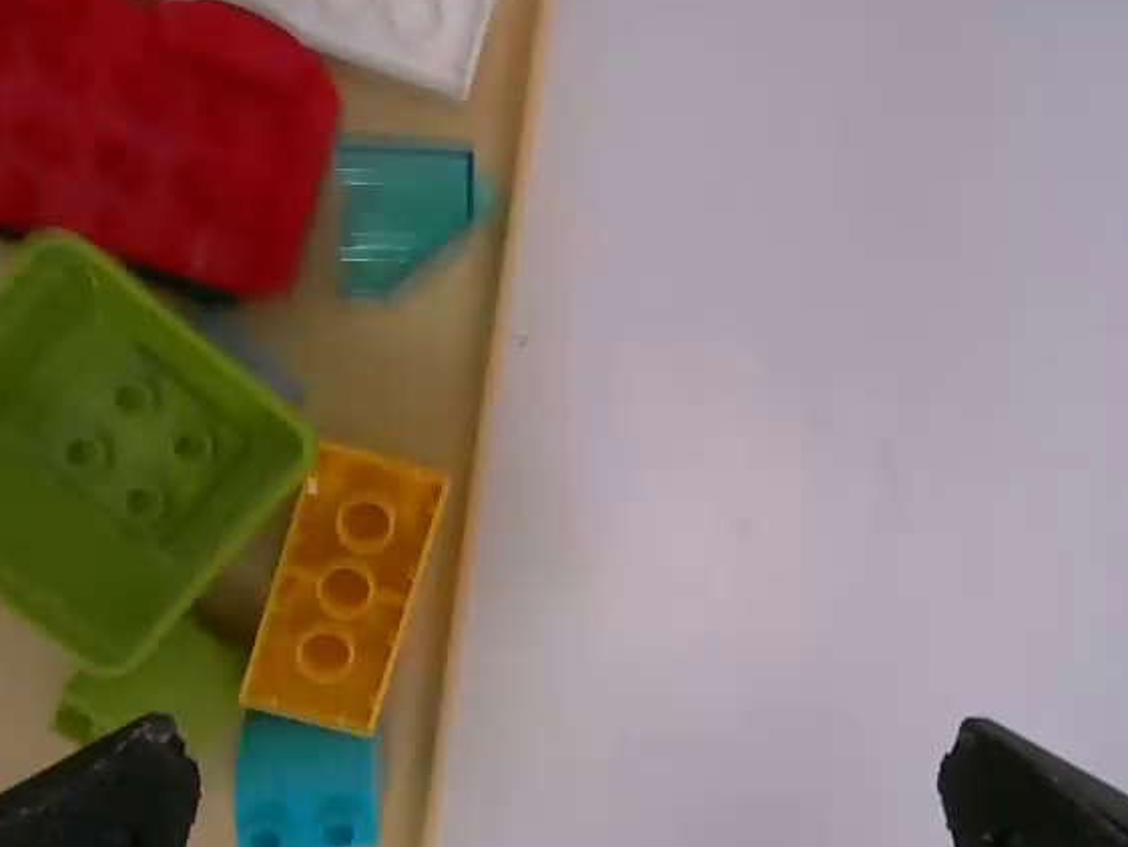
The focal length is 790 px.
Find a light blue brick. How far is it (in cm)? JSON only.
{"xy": [308, 789], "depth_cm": 18.2}
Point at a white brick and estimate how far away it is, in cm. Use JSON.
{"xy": [406, 25], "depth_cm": 18.0}
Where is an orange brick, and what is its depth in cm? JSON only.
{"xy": [346, 587], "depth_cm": 18.3}
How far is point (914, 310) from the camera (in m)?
0.219
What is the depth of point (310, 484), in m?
0.179
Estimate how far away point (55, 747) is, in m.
0.203
